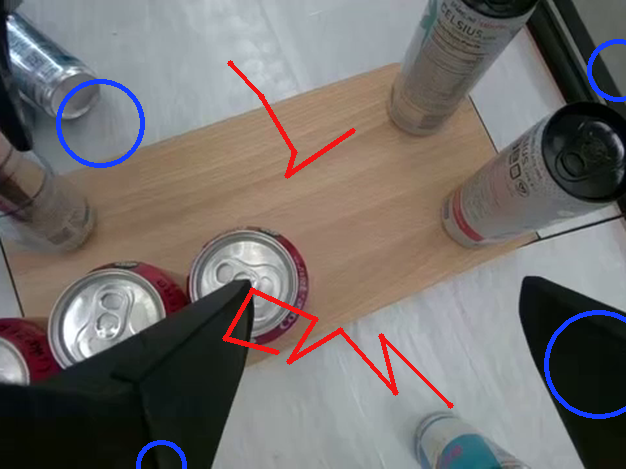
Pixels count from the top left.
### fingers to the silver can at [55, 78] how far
I estimate 366 mm.

